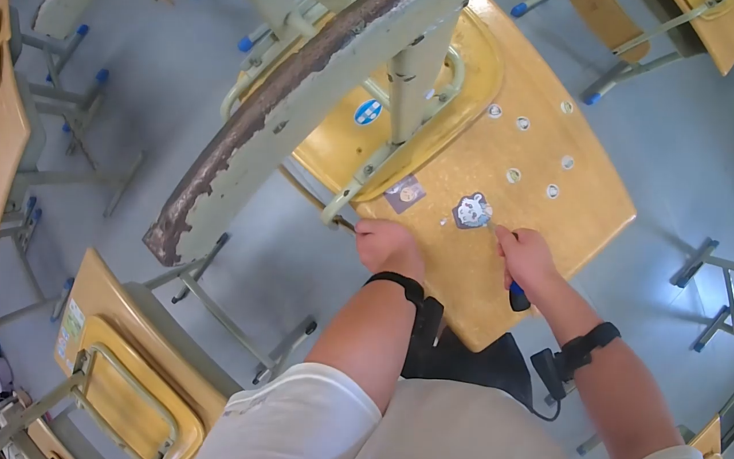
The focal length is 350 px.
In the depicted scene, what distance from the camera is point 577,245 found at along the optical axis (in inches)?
20.63

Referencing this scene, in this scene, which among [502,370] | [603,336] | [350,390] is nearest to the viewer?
[350,390]

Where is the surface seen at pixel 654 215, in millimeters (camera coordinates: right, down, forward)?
(1439, -109, 1346)

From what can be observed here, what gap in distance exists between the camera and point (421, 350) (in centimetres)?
44.5

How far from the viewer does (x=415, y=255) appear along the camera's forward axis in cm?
50.1

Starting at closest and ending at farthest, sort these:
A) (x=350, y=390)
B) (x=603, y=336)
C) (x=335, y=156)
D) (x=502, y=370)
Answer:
1. (x=350, y=390)
2. (x=603, y=336)
3. (x=335, y=156)
4. (x=502, y=370)

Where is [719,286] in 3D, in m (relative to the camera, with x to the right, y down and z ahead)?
(2.148, 0.293, 1.325)

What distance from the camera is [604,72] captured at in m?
1.181

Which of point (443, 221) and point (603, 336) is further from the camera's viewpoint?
point (443, 221)

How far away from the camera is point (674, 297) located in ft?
4.501

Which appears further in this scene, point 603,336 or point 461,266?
point 461,266

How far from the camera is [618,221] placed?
20.19 inches

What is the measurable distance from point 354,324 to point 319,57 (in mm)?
248

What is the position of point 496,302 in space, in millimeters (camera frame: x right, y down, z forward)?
(216, 120, 552)

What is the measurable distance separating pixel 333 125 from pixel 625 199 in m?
0.523

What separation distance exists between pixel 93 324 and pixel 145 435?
0.262 m

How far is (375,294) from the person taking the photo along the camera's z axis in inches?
14.28

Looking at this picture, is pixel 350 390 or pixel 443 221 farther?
pixel 443 221

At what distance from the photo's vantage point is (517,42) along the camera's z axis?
49.8 centimetres

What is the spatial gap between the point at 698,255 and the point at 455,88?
197.9 centimetres

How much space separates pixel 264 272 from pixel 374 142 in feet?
2.863

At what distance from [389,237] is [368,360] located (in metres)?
0.232

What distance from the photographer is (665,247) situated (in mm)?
1367
